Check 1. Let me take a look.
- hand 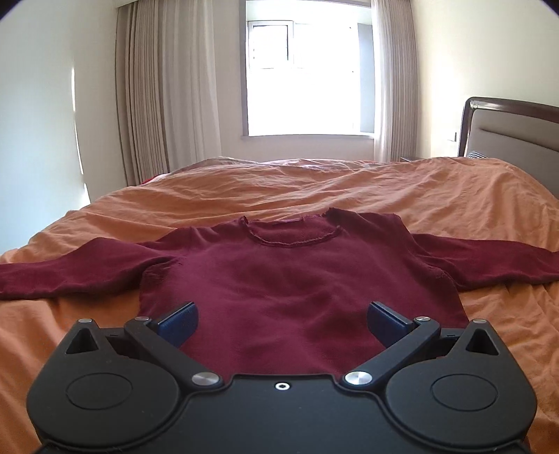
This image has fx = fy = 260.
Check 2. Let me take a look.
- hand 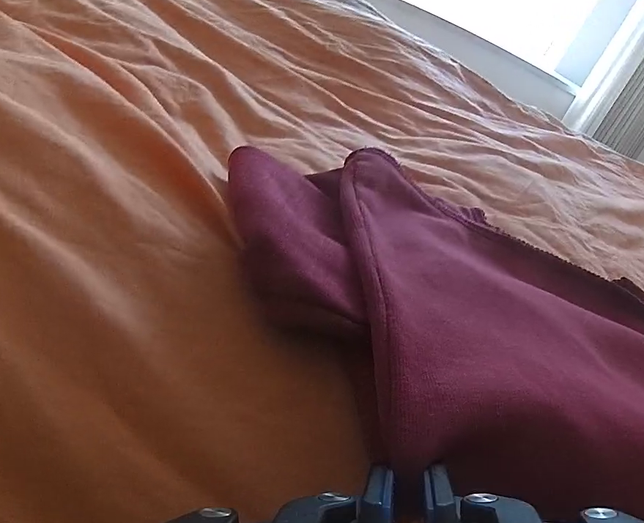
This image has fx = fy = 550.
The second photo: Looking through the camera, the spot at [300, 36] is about 24 inches away.
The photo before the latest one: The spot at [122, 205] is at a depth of 21 inches.
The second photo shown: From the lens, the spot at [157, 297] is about 8 inches away.
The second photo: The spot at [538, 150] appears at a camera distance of 28 inches.
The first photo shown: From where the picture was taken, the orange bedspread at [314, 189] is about 25 inches away.
